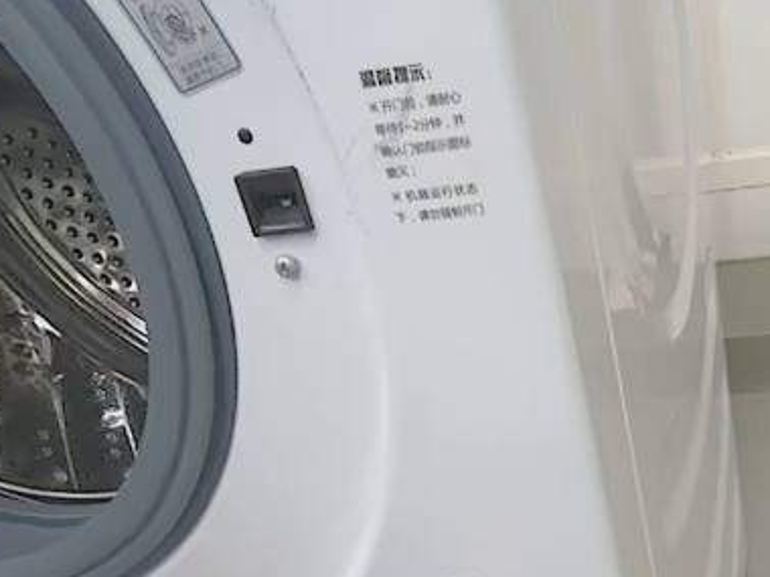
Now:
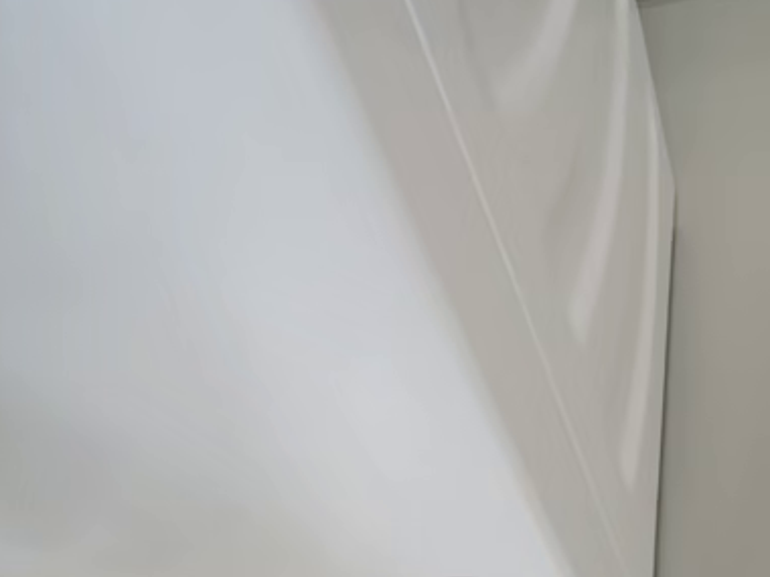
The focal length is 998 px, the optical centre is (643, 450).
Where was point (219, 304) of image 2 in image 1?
out of view
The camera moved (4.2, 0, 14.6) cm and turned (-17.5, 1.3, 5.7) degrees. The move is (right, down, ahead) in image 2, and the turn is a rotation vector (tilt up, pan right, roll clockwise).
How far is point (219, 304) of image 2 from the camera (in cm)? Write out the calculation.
Match in image 1: out of view, so can't triangulate
Depth ≈ 25.1 cm
